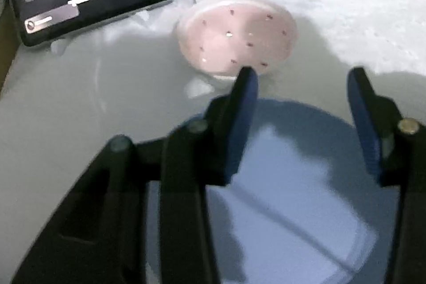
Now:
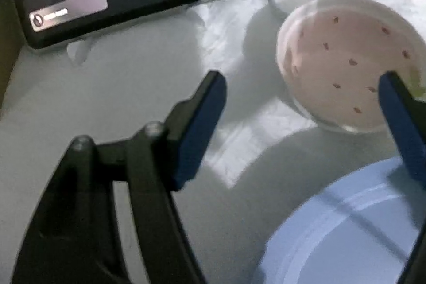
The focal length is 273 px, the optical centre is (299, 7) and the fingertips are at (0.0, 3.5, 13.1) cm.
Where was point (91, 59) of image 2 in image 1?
[67, 52]
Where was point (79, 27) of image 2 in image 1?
[59, 29]
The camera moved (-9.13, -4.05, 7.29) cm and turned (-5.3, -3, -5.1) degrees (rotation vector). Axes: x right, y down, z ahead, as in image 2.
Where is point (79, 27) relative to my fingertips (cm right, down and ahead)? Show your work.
Match in image 1: (59, 29)
Lens distortion: too large to triangulate
Depth ≈ 19.2 cm
Right of the camera ≈ -20.5 cm
Down from the camera ≈ 1.8 cm
From the fingertips = (right, down, depth) - fingertips = (-20.5, 1.8, 19.2) - (0.0, 3.5, 13.1) = (-20.5, -1.7, 6.1) cm
Is that point where the fingertips would close? no
